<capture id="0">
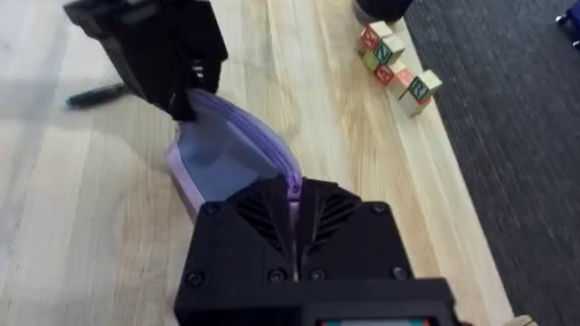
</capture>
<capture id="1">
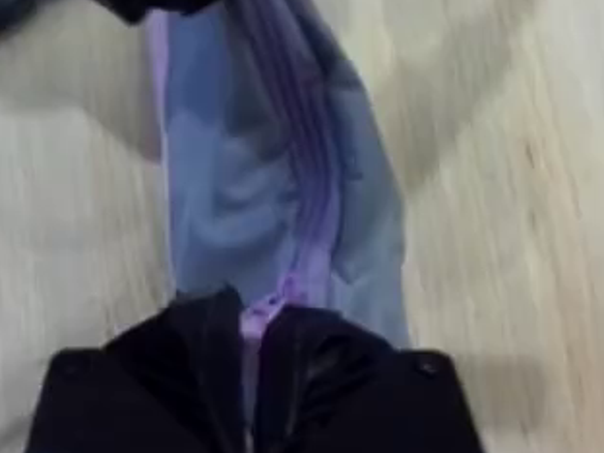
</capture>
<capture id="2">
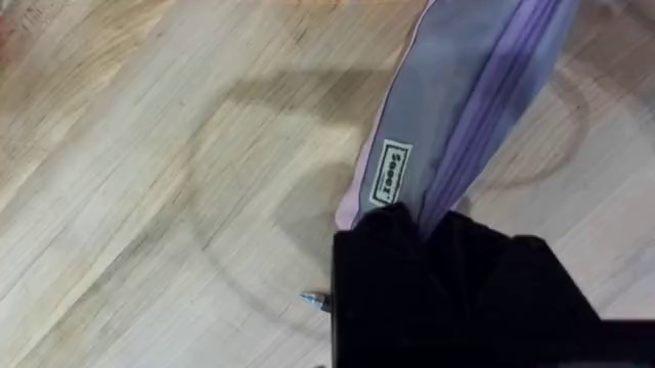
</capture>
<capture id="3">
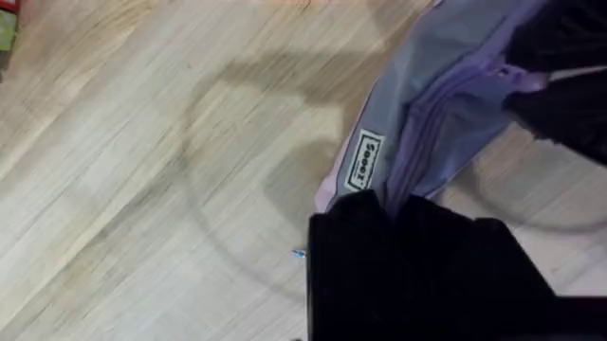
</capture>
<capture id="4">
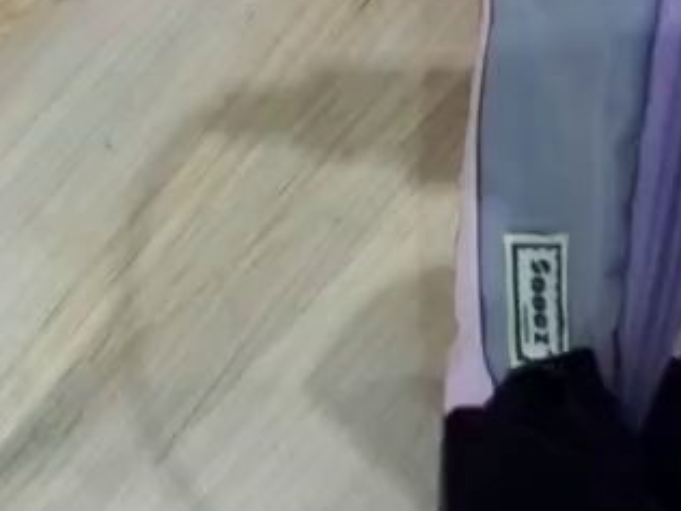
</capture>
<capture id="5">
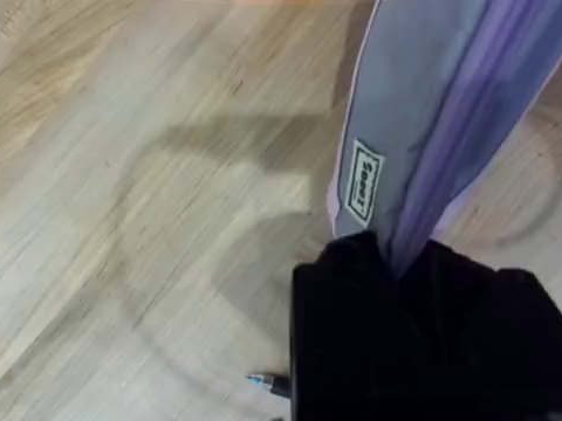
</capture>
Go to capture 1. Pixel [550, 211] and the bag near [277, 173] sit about 150 millimeters from each other.
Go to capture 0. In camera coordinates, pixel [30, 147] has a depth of 360 millimeters.
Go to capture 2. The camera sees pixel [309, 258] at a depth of 290 millimeters.
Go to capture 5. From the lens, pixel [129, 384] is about 298 millimeters away.
